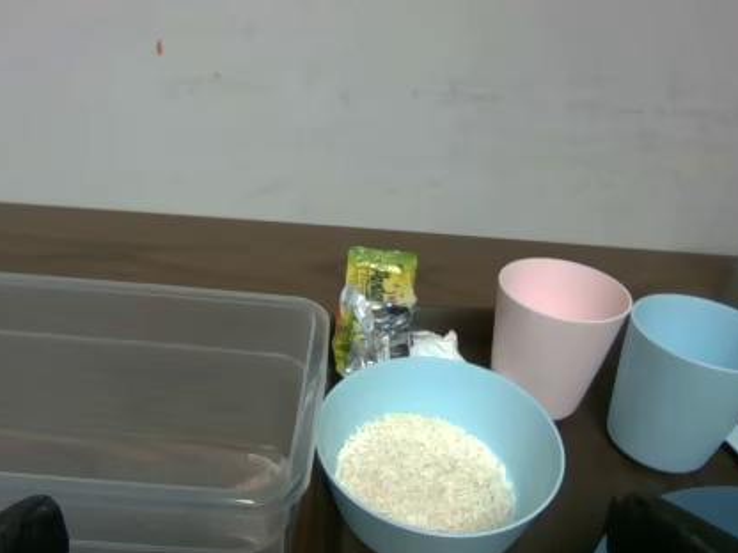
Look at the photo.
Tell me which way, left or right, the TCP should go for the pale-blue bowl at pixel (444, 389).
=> Right
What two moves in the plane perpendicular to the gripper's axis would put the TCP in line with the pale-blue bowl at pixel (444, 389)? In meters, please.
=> 0.060 meters to the right; 0.107 meters down
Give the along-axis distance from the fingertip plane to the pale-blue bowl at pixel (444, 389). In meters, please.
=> 0.207 meters
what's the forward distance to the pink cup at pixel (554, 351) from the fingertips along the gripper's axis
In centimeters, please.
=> 21.4 centimeters
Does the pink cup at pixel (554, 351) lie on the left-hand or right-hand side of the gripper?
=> Right
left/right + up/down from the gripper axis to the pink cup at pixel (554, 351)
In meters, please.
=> 0.122 meters to the right; 0.087 meters down
